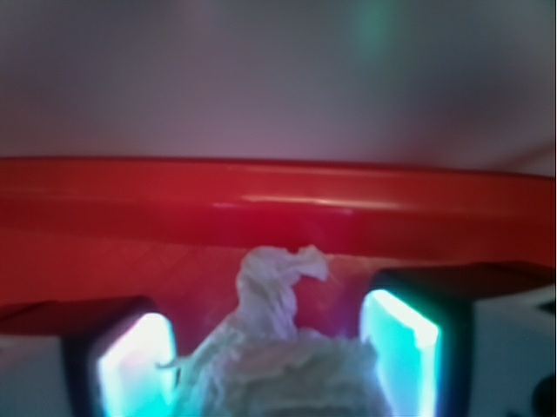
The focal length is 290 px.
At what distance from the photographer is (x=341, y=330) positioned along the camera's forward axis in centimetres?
7.0

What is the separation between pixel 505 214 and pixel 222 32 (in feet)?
0.342

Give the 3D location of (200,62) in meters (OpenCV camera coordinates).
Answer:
(-0.022, -0.051, 0.096)

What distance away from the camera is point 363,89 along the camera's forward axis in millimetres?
89

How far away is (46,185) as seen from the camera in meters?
0.081

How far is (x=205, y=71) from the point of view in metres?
0.095

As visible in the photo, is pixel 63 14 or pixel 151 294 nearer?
pixel 151 294

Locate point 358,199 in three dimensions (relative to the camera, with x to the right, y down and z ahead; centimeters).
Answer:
(2.3, -0.3, 7.2)

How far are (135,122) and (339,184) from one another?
0.225ft

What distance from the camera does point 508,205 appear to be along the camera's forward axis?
0.224ft

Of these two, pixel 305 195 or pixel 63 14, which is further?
pixel 63 14

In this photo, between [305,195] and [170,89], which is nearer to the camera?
[305,195]

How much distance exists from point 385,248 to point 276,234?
3.0cm

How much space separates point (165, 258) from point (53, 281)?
36mm

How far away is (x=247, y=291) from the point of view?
0.072 m

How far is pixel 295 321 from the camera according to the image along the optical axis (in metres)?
0.071

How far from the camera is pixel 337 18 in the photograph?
0.098 m

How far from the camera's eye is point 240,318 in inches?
2.76

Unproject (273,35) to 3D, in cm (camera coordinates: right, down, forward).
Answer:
(0.3, -6.2, 9.7)

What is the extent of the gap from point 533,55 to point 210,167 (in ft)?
0.395
